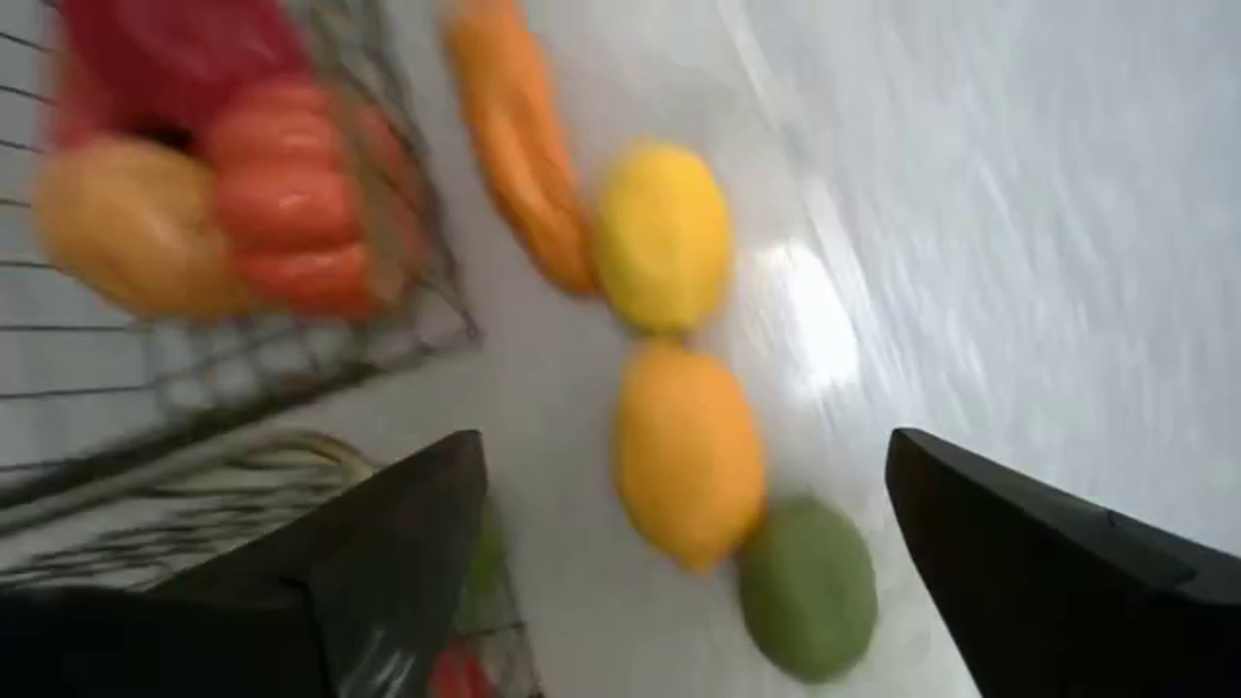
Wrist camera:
To put the green lime at the orange-yellow fruit at pixel <687, 450>, which way in the frame must it move? Choose up or down.
(1) up (2) down
(1) up
Would the orange-yellow fruit at pixel <687, 450> turn out narrow enough for fingers spreading to 4 cm?
(1) Yes (2) No
(2) No
Would the green lime have to shift to the right or to the left to be centred horizontally in the shot?
(1) left (2) right
(1) left
